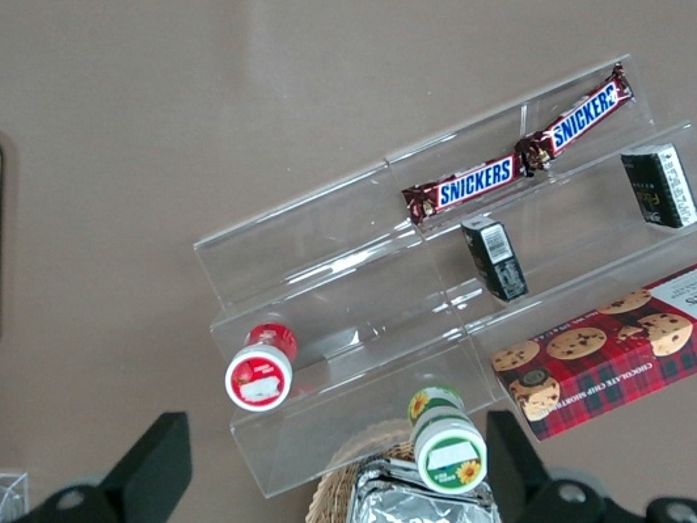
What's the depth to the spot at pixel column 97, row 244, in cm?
approx. 57.4 cm
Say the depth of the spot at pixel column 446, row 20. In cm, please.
approx. 53.5 cm
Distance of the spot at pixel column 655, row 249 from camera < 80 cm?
yes
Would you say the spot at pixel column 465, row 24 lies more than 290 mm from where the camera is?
yes
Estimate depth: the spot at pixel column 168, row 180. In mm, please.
approx. 562 mm
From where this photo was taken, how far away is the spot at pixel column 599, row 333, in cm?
approx. 38.8 cm
